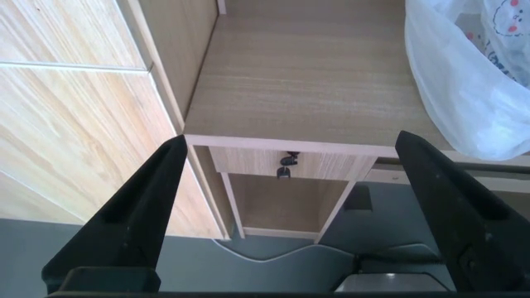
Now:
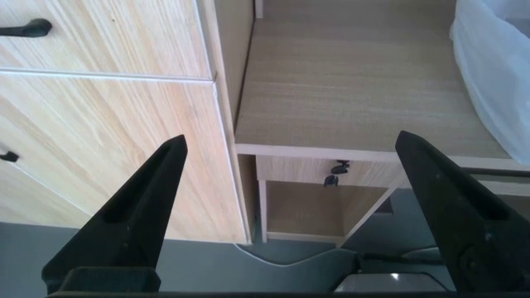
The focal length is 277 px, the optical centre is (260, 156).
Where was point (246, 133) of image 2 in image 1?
[193, 124]
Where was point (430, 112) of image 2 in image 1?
[378, 105]
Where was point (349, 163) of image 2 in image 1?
[299, 155]
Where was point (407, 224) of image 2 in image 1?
[385, 221]
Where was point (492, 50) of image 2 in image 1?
[433, 43]
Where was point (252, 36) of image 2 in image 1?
[213, 32]
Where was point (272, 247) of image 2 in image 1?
[251, 242]
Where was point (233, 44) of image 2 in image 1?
[177, 36]
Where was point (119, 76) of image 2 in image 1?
[58, 66]
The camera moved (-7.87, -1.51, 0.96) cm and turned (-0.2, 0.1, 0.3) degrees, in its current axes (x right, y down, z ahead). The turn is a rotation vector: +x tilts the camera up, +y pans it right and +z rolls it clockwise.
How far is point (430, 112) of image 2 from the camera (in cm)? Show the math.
Same point in image 1: (378, 105)
Lens distortion: small
Corrected for the turn = (378, 105) rotated by (0.2, -0.1, -0.3) degrees = (377, 103)
Shift in x = 377 − 430 = -53 px
Pixels from centre = 377 − 260 = 117 px
Depth = (focal length × move right − pixels from centre × move ahead) / shift = (277 × (-7.87) − 117 × 0.96) / (-53) = (-2179.99 − 112.32) / (-53) = -2292.31 / (-53) = 43.3 cm
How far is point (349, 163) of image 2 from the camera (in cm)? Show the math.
Same point in image 1: (299, 155)
Lens distortion: small
Corrected for the turn = (299, 155) rotated by (0.2, -0.1, -0.3) degrees = (298, 154)
Shift in x = 298 − 349 = -51 px
Pixels from centre = 298 − 260 = 38 px
Depth = (focal length × move right − pixels from centre × move ahead) / shift = (277 × (-7.87) − 38 × 0.96) / (-51) = (-2179.99 − 36.48) / (-51) = -2216.47 / (-51) = 43.5 cm
